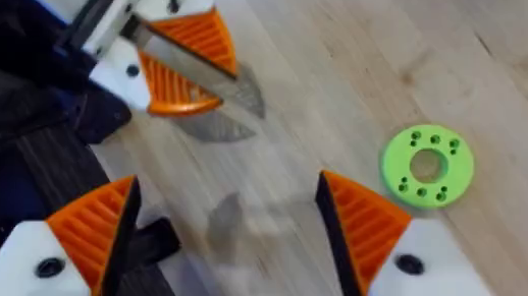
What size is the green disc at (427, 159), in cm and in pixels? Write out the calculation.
Actual size ≈ 8.6 cm
Edge pixels: (427, 125), (427, 206)
Size in pixels = 206 − 125 = 81 px
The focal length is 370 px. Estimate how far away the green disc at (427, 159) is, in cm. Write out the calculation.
Depth = focal length × actual size ÷ size in pixels = 370 × 8.6 ÷ 81 = 39.3 cm
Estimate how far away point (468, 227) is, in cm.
40.3
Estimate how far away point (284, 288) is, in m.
0.438
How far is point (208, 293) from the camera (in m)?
0.454
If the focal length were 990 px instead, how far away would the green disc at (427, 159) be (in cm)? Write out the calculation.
Depth = focal length × actual size ÷ size in pixels = 990 × 8.6 ÷ 81 = 105.1 cm
